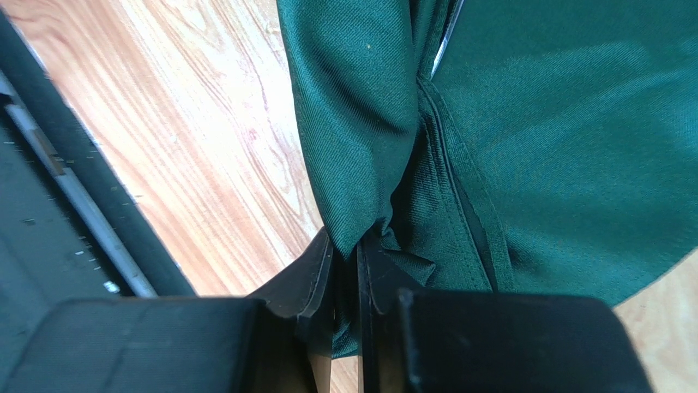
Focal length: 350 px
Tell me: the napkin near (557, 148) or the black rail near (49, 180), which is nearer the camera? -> the napkin
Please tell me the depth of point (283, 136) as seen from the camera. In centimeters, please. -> 16.4 cm
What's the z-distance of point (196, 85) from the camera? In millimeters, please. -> 166 mm
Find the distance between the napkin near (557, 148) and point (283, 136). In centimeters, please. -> 11.9 cm
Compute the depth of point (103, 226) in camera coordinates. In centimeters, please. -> 19.3 cm
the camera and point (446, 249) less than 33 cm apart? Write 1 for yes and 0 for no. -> 1
